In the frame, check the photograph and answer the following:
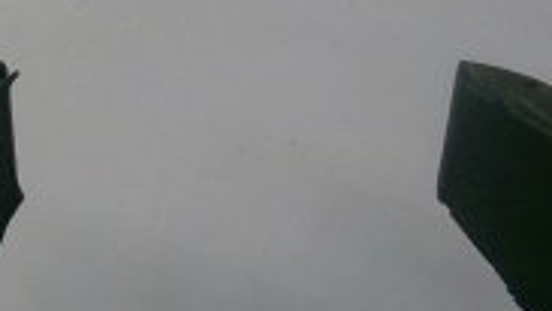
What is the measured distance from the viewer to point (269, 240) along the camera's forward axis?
0.160m

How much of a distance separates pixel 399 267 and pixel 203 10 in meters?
0.116

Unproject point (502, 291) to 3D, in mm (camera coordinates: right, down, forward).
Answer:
(47, 28, 150)

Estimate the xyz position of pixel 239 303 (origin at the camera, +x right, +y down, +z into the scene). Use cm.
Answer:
(-0.9, 3.2, 14.9)

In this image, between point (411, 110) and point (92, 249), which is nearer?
point (92, 249)

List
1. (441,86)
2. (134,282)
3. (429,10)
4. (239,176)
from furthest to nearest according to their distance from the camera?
(429,10) → (441,86) → (239,176) → (134,282)

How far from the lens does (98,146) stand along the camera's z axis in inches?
7.20

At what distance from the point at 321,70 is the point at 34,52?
97 mm

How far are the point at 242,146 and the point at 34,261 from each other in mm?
62

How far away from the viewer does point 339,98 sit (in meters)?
0.193

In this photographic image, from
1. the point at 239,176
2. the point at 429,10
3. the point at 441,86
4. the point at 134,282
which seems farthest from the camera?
the point at 429,10

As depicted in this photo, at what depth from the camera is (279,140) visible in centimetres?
18.2

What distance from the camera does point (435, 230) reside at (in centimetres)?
16.1

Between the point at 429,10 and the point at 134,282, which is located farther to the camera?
the point at 429,10

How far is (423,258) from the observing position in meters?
0.156

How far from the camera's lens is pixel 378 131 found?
183mm

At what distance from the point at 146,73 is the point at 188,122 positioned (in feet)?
0.090

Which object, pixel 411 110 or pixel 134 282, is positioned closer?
pixel 134 282

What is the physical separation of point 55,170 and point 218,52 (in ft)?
0.213

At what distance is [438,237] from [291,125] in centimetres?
5.0

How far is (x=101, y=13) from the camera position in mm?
227

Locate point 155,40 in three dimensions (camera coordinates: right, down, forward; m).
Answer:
(-0.041, -0.039, 0.216)

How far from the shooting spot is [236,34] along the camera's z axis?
0.706 ft
